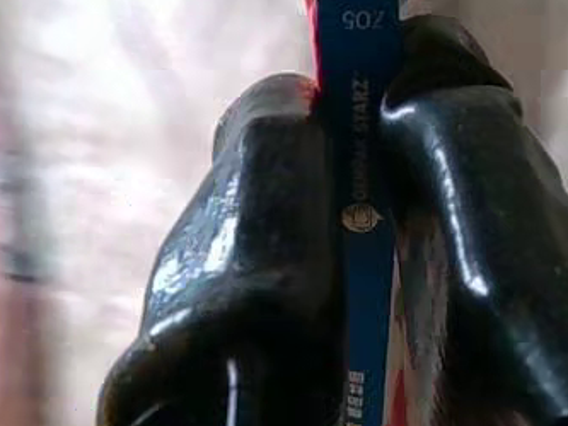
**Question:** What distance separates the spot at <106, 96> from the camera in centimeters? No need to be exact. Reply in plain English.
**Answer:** It's roughly 63 centimetres from the lens.

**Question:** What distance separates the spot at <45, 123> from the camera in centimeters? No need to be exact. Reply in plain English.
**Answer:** It's roughly 79 centimetres from the lens.

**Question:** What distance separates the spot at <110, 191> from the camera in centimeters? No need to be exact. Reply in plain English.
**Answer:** It's roughly 62 centimetres from the lens.

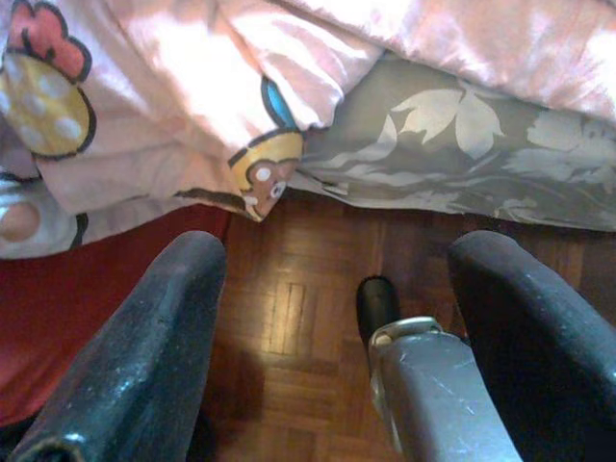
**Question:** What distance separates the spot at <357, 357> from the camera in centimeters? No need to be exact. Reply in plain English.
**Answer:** It's roughly 67 centimetres from the lens.

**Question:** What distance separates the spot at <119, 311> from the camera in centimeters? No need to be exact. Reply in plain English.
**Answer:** It's roughly 7 centimetres from the lens.

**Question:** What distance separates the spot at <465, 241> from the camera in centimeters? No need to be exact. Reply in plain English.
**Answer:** It's roughly 10 centimetres from the lens.

